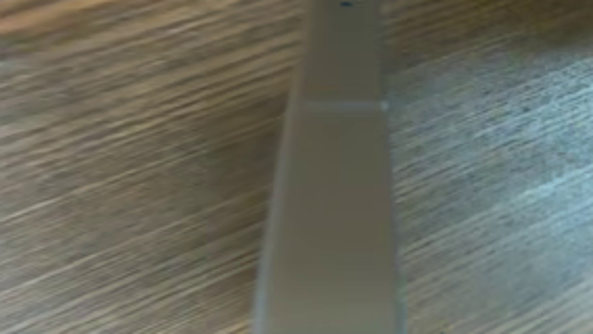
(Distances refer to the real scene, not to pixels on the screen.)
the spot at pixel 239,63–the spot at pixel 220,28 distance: 0.8 centimetres.
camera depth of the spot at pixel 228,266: 14.9 centimetres.
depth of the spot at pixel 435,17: 14.1 centimetres.
